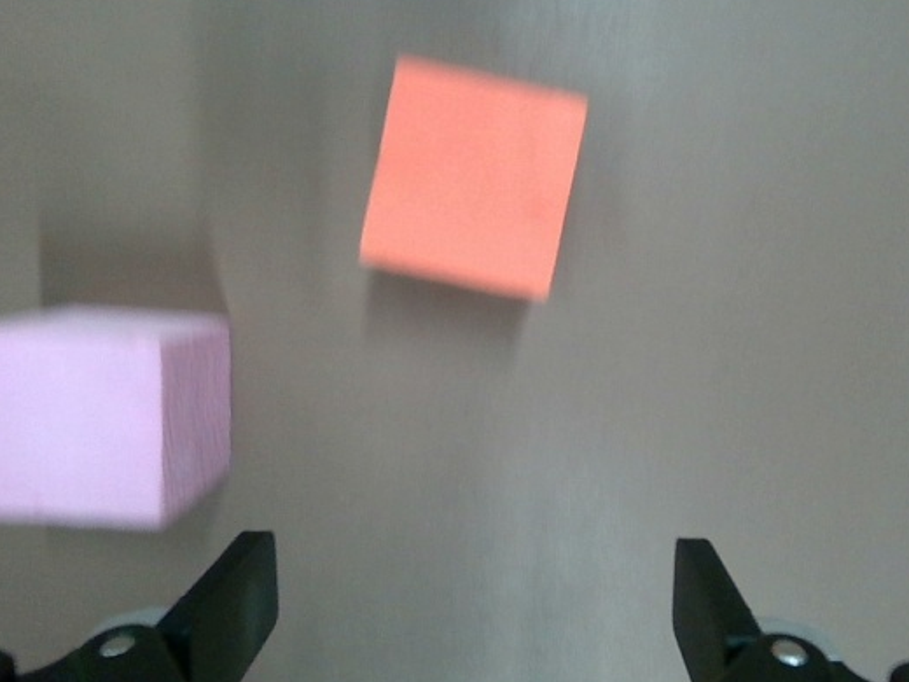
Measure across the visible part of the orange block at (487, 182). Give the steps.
Physical size ~ 5.9 cm
Opposite edges: (379, 160), (568, 200)
Apparent size = sqrt((568 - 379)**2 + (200 - 160)**2) = 193 px
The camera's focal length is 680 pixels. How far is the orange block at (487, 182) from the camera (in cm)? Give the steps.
Depth = focal length * physical size / apparent size = 680 * 5.9 / 193 = 20.8 cm
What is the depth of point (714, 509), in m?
0.284
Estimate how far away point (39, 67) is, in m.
0.257
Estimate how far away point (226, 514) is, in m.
0.277
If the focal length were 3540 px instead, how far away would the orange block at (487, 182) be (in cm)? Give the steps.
Depth = focal length * physical size / apparent size = 3540 * 5.9 / 193 = 108.2 cm
